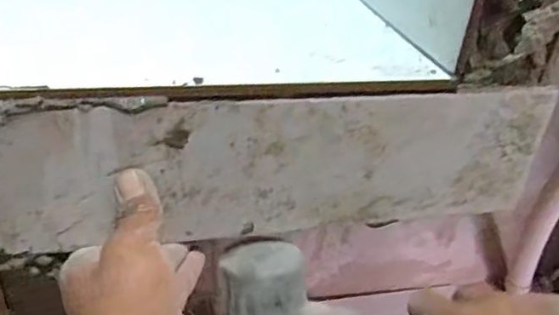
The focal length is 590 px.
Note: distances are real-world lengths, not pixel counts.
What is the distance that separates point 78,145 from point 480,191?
0.890ft

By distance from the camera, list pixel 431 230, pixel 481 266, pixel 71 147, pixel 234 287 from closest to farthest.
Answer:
pixel 71 147
pixel 234 287
pixel 431 230
pixel 481 266

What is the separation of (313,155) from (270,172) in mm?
29

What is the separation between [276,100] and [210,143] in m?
0.046

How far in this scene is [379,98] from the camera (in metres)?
0.356

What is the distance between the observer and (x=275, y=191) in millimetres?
371

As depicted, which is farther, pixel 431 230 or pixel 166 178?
pixel 431 230

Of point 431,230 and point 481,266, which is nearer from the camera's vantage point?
point 431,230

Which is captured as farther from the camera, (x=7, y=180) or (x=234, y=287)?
(x=234, y=287)

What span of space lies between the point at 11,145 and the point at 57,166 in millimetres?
26

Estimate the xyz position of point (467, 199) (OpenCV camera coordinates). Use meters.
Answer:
(0.134, 0.030, 0.418)

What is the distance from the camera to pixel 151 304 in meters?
0.273

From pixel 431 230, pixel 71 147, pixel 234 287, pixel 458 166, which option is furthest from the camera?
pixel 431 230

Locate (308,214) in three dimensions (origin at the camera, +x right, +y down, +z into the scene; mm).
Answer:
(19, 38, 387)

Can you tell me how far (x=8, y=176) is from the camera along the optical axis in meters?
0.319

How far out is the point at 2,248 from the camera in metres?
0.339

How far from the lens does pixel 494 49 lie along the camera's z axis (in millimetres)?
385

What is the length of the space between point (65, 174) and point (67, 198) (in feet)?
0.052

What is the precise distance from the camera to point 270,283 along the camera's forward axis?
1.196ft

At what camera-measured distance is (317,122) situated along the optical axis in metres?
0.356

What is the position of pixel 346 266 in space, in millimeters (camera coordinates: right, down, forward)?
(133, 217, 1155)

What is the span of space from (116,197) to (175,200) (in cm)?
3.5

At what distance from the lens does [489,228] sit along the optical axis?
1.229m
